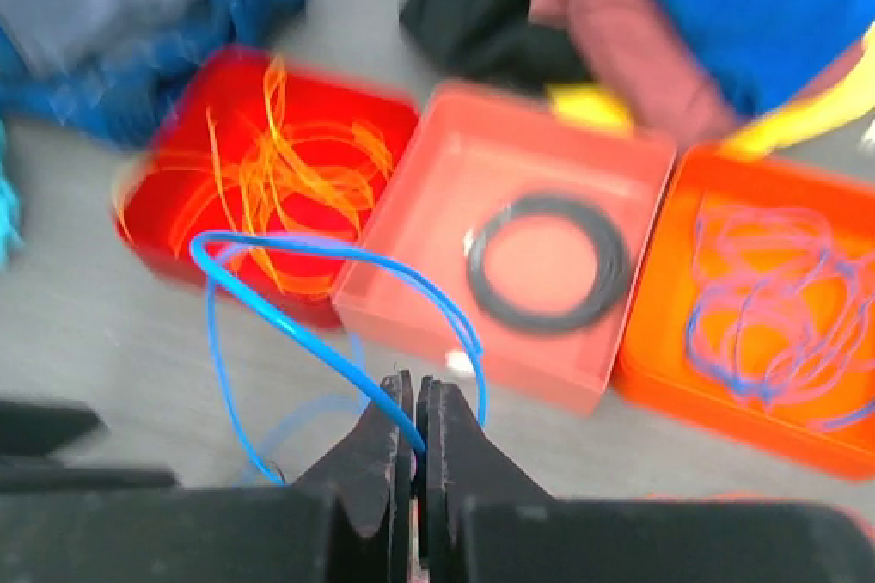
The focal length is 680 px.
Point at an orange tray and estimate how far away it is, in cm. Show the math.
Position in the image: (868, 215)
Opposite edges: (763, 447), (837, 176)
Apparent span = √((837 - 763)² + (447 - 176)²) = 281 px
Actual span ≈ 19.2 cm
Distance = focal length · actual span / apparent span = 680 · 19.2 / 281 = 46.5 cm
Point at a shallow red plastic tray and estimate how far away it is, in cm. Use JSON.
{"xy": [226, 86], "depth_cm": 55.9}
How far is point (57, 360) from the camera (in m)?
0.508
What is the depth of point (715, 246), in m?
0.502
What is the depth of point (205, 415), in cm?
48.0
